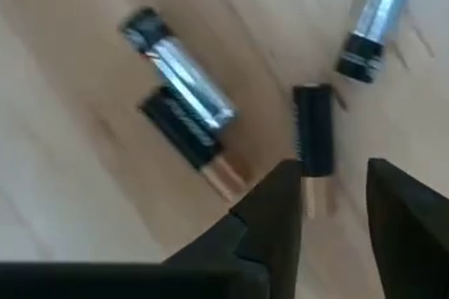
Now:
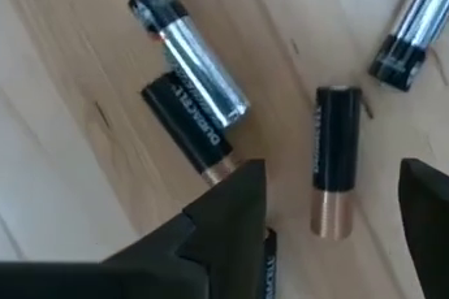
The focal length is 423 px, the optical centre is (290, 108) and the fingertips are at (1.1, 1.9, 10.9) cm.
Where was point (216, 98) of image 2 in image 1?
[205, 105]
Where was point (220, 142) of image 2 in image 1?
[214, 143]
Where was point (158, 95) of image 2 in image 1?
[155, 108]
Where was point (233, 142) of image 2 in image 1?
[225, 142]
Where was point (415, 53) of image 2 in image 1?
[376, 49]
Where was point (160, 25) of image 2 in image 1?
[151, 47]
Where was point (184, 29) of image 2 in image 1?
[173, 49]
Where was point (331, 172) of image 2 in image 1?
[313, 160]
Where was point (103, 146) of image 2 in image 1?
[111, 157]
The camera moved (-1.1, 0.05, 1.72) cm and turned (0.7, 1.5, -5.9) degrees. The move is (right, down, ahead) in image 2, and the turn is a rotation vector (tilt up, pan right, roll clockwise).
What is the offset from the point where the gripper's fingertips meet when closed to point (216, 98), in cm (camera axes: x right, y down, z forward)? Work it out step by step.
In image 1: (205, 105)
Lens distortion: small
With the camera's turn undone = (205, 105) rotated by (-0.7, -1.5, 5.9) degrees = (194, 101)
Shift in x = 194 − 216 = -22 px
Pixels from centre = 194 − 290 = -96 px
Depth = (focal length × move right − pixels from centre × move ahead) ÷ shift = (423 × (-1.1) − (-96) × 1.72) ÷ (-22) = (-465.3 − (-165.12)) ÷ (-22) = -300.18 ÷ (-22) = 13.6 cm
Right of the camera = (x − centre x) × depth ÷ focal length = (216 − 290) × 13.6 ÷ 423 = -2.4 cm
Down from the camera = (y − centre y) × depth ÷ focal length = (98 − 108) × 13.6 ÷ 423 = -0.3 cm
Offset = (right, down, depth) − fingertips = (-2.4, -0.3, 13.6) − (1.1, 1.9, 10.9) = (-3.5, -2.2, 2.7) cm
If I closed now, would that point be between the fingertips? no
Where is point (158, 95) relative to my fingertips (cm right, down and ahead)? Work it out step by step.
In image 1: (155, 108)
Lens distortion: small
With the camera's turn undone = (155, 108) rotated by (-0.7, -1.5, 5.9) degrees = (143, 99)
Shift in x = 143 − 158 = -15 px
Pixels from centre = 143 − 290 = -147 px
Depth = (focal length × move right − pixels from centre × move ahead) ÷ shift = (423 × (-1.1) − (-147) × 1.72) ÷ (-15) = (-465.3 − (-252.84)) ÷ (-15) = -212.46 ÷ (-15) = 14.2 cm
Right of the camera = (x − centre x) × depth ÷ focal length = (158 − 290) × 14.2 ÷ 423 = -4.4 cm
Down from the camera = (y − centre y) × depth ÷ focal length = (95 − 108) × 14.2 ÷ 423 = -0.4 cm
Offset = (right, down, depth) − fingertips = (-4.4, -0.4, 14.2) − (1.1, 1.9, 10.9) = (-5.5, -2.3, 3.3) cm
If I closed now, would that point be between the fingertips? no
